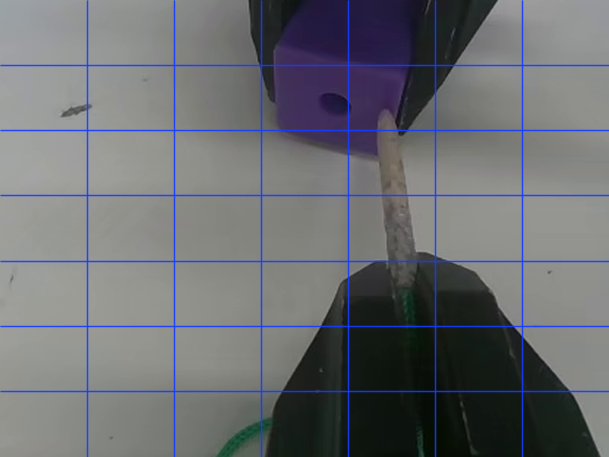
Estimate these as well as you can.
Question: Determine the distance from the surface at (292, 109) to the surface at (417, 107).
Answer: 0.030 meters

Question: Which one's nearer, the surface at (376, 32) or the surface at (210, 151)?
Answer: the surface at (376, 32)

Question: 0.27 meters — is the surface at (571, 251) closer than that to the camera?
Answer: yep

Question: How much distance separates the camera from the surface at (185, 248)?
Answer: 0.142 meters

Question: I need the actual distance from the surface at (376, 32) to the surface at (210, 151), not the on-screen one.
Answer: 0.053 meters

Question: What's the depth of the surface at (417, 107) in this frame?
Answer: 0.135 meters

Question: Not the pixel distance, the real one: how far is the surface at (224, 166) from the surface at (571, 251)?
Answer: 0.090 meters

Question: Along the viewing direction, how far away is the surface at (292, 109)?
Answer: 0.141 meters

